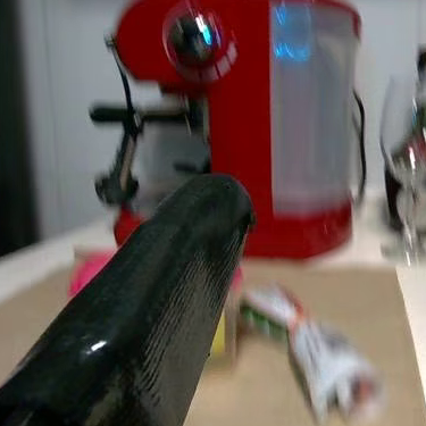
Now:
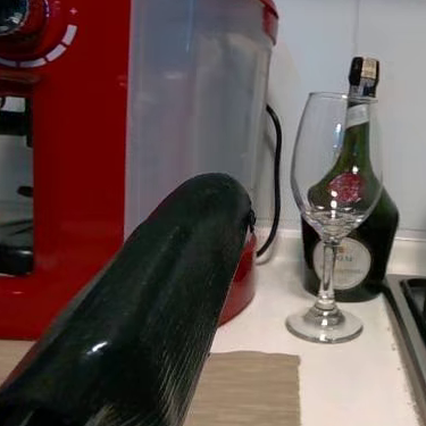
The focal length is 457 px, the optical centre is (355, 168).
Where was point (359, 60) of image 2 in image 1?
[423, 49]
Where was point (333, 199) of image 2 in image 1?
[411, 160]
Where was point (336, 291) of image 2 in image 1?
[417, 229]
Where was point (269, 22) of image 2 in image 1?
[357, 29]
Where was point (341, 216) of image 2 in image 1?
[418, 172]
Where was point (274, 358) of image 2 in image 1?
[380, 269]
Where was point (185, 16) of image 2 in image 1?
[305, 34]
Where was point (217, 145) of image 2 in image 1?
[329, 124]
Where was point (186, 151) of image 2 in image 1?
[310, 129]
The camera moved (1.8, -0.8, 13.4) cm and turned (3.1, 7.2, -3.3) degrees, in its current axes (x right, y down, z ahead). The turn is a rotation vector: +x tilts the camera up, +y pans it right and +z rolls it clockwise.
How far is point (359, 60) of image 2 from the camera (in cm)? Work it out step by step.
Match in image 1: (423, 49)
Lens distortion: small
Without the rotation = (423, 49) rotated by (-3.1, -7.2, 3.3) degrees = (370, 79)
Disparity in y = 79 - 60 = 19 px
Pixels from centre = 79 - 168 = -89 px
Depth = (focal length * move down - pixels from centre * move ahead) / disparity = (457 * (-0.8) - (-89) * 13.4) / 19 = (-365.6 - (-1192.6)) / 19 = 827 / 19 = 43.5 cm
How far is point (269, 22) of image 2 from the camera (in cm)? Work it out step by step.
Match in image 1: (357, 29)
Lens distortion: small
Without the rotation = (357, 29) rotated by (-3.1, -7.2, 3.3) degrees = (307, 54)
Disparity in x = 307 - 269 = 38 px
Pixels from centre = 307 - 355 = -48 px
Depth = (focal length * move right - pixels from centre * move ahead) / disparity = (457 * 1.8 - (-48) * 13.4) / 38 = (822.6 - (-643.2)) / 38 = 1465.8 / 38 = 38.6 cm
